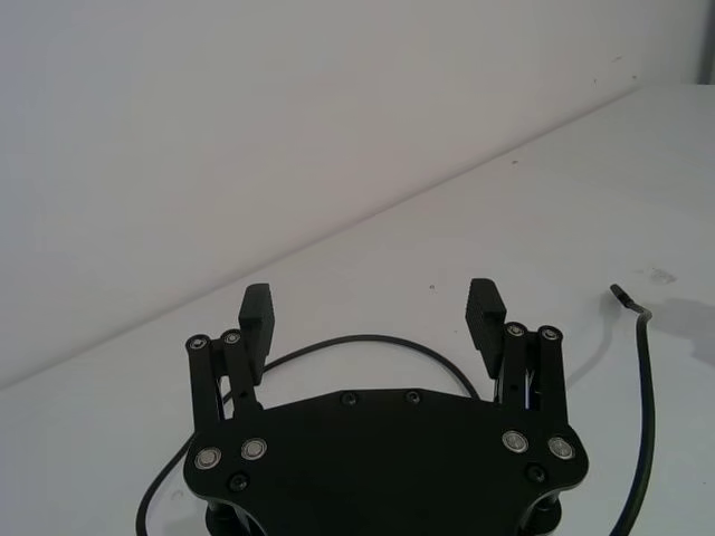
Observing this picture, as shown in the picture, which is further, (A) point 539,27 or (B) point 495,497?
(A) point 539,27

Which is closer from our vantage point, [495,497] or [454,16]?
[495,497]

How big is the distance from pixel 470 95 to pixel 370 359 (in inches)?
16.29

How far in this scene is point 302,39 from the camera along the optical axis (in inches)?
17.83

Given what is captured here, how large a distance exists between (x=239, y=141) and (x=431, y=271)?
24.4 centimetres

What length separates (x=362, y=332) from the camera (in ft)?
1.268

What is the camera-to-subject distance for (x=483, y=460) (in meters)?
0.096

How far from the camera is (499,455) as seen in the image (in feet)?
0.320

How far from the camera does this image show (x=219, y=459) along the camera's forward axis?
0.098 m

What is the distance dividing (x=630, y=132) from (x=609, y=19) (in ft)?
0.661

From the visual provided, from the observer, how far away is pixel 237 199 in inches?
19.41

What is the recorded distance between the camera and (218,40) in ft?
1.362

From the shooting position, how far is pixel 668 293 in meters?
0.336

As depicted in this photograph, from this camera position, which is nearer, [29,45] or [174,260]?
[29,45]

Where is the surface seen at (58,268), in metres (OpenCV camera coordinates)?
(-0.296, -0.004, 0.432)

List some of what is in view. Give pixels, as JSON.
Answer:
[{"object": "cable", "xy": [644, 379]}]

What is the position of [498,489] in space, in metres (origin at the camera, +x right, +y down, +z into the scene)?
(0.029, 0.045, 0.090)

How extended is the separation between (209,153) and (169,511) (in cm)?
33.1
